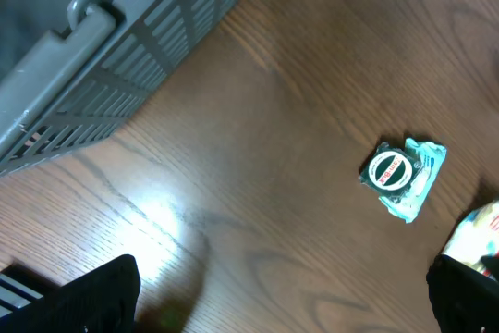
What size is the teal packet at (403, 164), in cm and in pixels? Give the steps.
Physical span ≈ 10.1 cm
Edge pixels: (384, 204), (414, 142)
Span in the image = √((414 - 384)² + (204 - 142)²) = 69 px
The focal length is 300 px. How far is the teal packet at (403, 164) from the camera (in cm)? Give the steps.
Depth = focal length · physical span / span in the image = 300 · 10.1 / 69 = 43.9 cm
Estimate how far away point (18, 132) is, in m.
0.143
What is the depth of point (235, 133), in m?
0.400
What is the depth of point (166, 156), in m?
0.386
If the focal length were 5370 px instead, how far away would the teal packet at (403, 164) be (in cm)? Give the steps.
Depth = focal length · physical span / span in the image = 5370 · 10.1 / 69 = 786.0 cm
